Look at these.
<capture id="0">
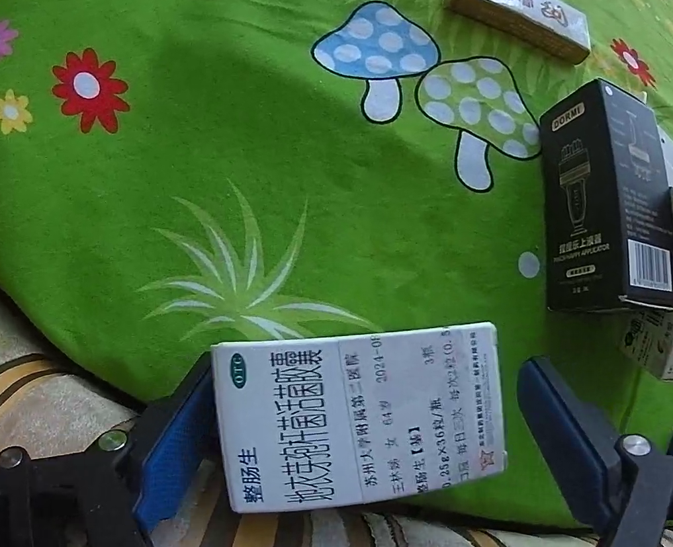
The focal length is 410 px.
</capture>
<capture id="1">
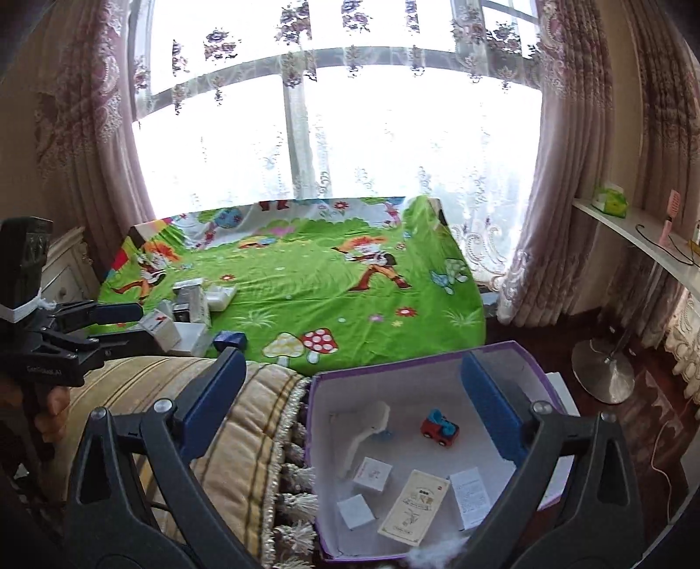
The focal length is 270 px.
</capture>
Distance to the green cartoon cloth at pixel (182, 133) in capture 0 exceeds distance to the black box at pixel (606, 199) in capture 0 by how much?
0.020 metres
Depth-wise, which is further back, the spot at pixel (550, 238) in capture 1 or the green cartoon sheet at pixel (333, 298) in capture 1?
the spot at pixel (550, 238) in capture 1
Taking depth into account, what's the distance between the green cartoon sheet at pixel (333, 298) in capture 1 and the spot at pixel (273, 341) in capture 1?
0.135 metres
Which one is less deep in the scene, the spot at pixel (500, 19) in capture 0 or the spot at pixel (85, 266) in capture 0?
the spot at pixel (85, 266) in capture 0
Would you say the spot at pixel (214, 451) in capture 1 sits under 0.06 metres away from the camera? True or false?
false
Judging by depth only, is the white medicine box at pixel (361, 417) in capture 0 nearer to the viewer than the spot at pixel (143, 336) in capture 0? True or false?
true
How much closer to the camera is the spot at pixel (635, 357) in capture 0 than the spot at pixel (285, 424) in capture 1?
0.099 metres
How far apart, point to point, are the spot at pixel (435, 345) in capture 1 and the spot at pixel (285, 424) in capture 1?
0.231 metres
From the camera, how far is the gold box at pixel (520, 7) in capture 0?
0.145 metres
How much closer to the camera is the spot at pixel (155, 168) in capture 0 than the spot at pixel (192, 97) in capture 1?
0.545 metres
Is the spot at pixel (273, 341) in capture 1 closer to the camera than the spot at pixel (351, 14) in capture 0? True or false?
false
